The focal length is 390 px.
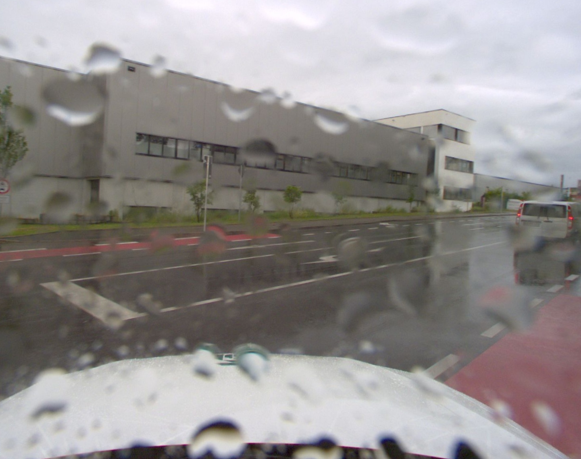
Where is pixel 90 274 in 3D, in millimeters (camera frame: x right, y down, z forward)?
(-4127, 929, 7565)

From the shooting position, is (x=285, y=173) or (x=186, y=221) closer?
(x=186, y=221)

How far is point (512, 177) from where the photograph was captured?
79.9 meters

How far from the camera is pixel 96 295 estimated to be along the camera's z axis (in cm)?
593

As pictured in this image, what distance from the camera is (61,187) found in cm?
2530

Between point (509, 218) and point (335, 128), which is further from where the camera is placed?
point (335, 128)

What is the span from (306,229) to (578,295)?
12905 millimetres

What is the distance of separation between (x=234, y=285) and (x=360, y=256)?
5510 mm

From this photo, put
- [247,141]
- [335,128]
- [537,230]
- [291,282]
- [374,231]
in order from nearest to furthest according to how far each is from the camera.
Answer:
1. [291,282]
2. [537,230]
3. [374,231]
4. [247,141]
5. [335,128]

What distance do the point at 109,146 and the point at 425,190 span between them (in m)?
36.1

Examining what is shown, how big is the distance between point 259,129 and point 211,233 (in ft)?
53.9

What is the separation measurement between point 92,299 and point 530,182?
95398mm

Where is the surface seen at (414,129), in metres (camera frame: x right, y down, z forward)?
(15.50, -12.82, 53.01)

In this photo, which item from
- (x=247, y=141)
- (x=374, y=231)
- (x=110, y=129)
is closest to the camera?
(x=374, y=231)

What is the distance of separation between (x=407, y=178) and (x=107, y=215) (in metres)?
33.0

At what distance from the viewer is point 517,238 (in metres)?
17.6

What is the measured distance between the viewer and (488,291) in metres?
7.95

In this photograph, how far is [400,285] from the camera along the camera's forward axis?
7.97m

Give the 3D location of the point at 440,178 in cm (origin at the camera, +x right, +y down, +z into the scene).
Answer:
(1774, -622, 5087)

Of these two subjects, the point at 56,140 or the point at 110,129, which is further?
the point at 56,140

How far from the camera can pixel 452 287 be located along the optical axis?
8035 mm

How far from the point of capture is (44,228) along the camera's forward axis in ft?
56.0

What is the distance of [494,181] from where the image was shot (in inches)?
2973
